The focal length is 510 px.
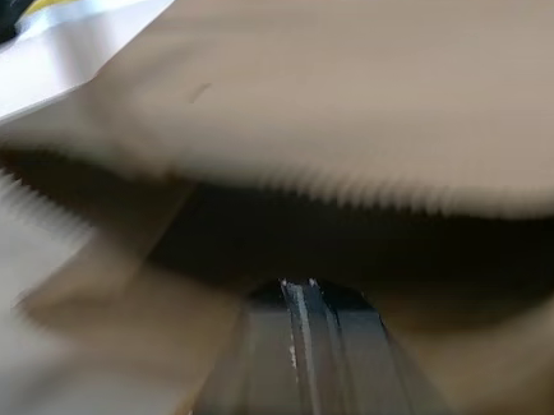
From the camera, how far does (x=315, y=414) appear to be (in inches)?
2.30

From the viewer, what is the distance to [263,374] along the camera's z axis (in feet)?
0.203

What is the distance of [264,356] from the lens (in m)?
0.064

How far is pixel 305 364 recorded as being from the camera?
0.210ft

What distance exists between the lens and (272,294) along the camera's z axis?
78 mm

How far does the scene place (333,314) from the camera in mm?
72

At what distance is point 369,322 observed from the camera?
7.3cm
